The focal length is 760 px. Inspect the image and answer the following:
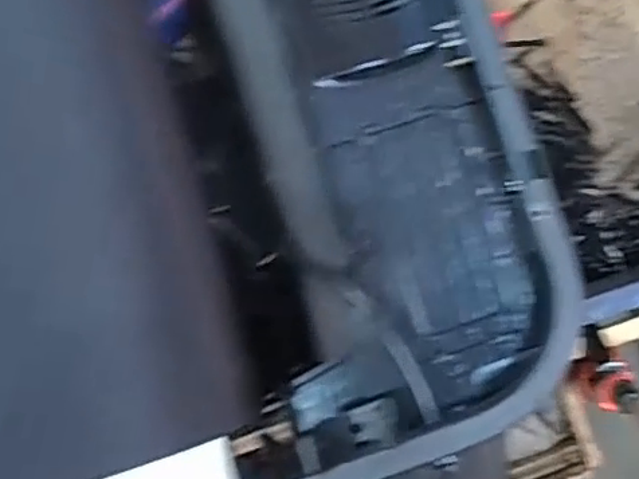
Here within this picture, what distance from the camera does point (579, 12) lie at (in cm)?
69.2

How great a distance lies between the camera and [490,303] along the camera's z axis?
41.2cm

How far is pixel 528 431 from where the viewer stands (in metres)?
0.703

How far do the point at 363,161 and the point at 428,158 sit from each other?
37 mm

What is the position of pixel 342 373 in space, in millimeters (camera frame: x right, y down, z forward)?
(16, 72, 430)

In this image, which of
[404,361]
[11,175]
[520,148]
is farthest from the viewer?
[11,175]

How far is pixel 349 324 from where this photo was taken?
431mm

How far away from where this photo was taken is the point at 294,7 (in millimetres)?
448

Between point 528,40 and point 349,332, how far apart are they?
41.0cm

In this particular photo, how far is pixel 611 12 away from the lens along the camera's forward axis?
0.690 meters

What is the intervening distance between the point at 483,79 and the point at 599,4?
0.392 metres

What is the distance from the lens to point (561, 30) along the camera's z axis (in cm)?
69.1

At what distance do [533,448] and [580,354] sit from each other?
0.415 ft

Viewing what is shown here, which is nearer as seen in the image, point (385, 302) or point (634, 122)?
point (385, 302)

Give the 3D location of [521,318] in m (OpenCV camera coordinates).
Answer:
(0.111, 0.044, 0.408)

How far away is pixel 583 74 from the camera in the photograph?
0.693 meters

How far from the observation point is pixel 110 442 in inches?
17.57

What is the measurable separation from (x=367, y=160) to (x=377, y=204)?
0.084ft

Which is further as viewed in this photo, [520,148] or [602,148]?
[602,148]

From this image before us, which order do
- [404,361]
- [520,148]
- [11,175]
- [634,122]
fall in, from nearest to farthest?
[520,148] < [404,361] < [634,122] < [11,175]

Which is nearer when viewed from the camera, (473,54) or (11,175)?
(473,54)

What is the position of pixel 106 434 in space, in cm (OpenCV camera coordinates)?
(-10.6, 10.1, 45.3)

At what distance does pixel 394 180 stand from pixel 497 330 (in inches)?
4.00
